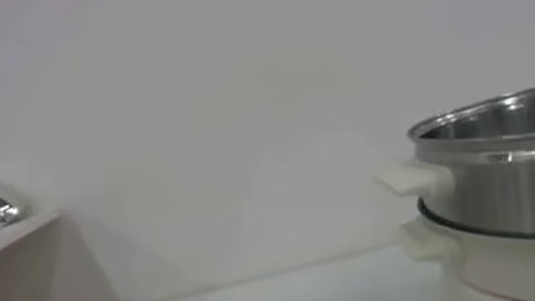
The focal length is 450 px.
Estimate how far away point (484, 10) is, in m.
0.669
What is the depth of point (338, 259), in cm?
74.8
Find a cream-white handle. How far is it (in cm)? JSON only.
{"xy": [420, 240], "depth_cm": 39.5}
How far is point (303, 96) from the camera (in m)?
0.691
